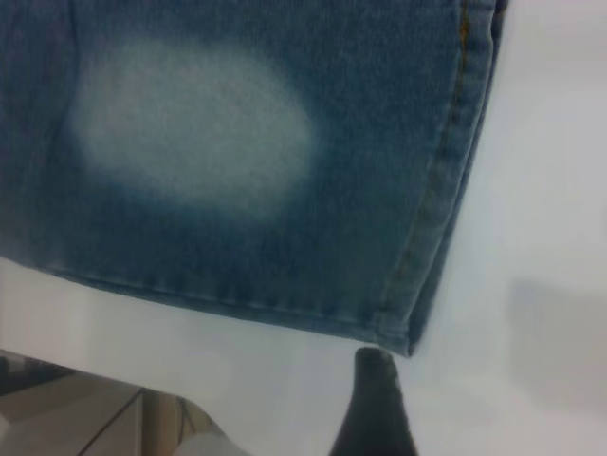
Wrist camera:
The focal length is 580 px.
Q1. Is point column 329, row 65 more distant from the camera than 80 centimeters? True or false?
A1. False

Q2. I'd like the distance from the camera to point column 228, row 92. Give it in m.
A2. 0.342 meters

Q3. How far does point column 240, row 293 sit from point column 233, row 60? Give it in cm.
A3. 13.7 centimeters

